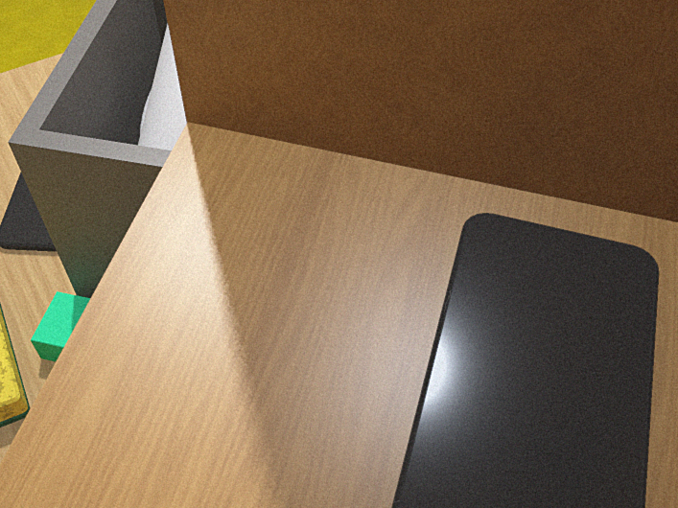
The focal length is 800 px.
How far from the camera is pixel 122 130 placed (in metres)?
0.57

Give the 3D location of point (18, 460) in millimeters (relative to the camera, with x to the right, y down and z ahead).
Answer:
(-100, 65, 250)

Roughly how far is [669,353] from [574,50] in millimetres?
110

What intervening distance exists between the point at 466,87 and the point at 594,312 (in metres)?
0.09

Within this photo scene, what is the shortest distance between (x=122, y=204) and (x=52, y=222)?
60mm

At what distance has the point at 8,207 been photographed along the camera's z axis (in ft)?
2.06

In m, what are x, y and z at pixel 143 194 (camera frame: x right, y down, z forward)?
(-0.112, -0.034, 0.458)

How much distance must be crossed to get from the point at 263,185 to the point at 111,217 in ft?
0.63

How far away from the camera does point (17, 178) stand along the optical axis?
658 millimetres

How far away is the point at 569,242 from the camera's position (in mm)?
295

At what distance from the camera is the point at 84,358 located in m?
0.27

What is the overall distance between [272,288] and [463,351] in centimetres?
7.3

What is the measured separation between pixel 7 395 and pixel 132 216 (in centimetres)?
14.8

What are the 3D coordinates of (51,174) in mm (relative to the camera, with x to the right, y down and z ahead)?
(-165, -45, 460)

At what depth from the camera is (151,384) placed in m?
0.27

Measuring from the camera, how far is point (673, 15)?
0.807 ft

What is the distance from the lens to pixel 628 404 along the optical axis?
0.839ft

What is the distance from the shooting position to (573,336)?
0.27m
